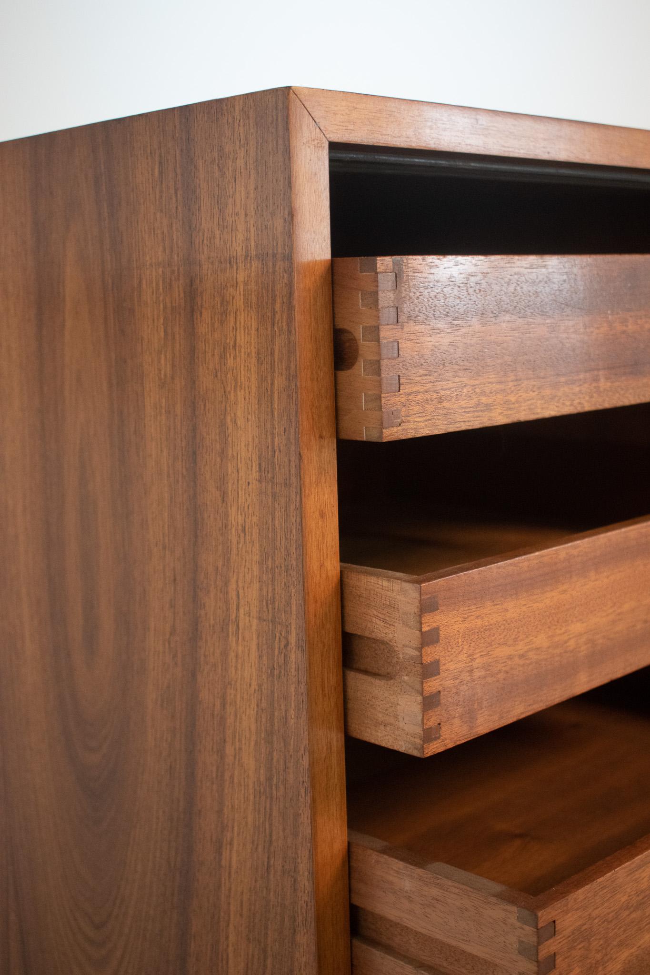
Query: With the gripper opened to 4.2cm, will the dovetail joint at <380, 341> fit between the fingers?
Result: yes
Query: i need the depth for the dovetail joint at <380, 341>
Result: 91.7cm
